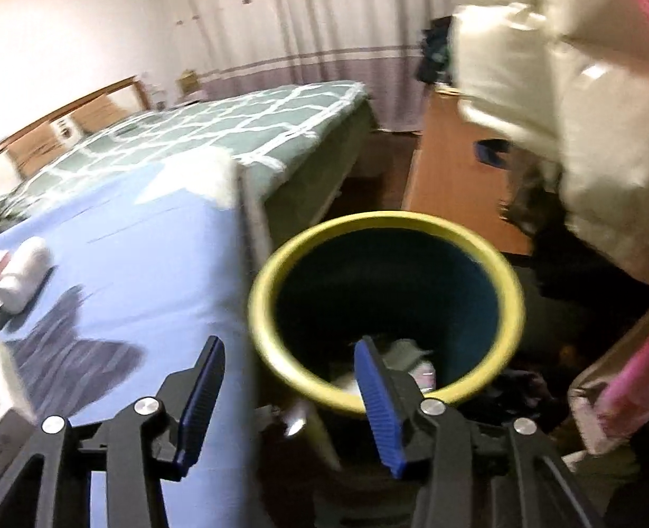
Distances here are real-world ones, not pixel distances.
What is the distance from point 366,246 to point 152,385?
0.269 meters

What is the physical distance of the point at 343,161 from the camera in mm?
1527

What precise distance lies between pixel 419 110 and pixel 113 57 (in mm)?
2883

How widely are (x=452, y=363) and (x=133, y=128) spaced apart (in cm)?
267.5

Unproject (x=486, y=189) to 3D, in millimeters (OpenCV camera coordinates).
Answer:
(357, -160, 633)

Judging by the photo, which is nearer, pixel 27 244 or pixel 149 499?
pixel 149 499

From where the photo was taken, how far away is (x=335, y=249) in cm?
36.0

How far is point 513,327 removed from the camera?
21.6cm

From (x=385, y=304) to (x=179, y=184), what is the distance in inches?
11.88

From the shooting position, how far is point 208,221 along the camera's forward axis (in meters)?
0.305

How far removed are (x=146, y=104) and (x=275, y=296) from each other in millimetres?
3267

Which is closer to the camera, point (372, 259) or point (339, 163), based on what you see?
point (372, 259)

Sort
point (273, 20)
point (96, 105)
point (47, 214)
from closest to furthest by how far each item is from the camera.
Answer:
point (47, 214) → point (96, 105) → point (273, 20)

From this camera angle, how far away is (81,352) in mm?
185

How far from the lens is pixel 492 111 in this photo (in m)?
0.222

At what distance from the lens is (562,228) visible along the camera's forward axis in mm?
260

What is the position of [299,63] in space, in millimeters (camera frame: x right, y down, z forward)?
(-182, -1851, 2579)

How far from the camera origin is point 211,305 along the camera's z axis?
216mm

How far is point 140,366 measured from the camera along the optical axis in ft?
0.574

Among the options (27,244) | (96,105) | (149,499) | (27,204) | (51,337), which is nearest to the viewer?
(149,499)

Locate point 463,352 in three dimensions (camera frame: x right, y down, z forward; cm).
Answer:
(15.7, 9.7, 32.9)

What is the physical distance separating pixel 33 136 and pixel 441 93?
2758 millimetres

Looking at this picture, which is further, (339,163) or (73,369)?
(339,163)
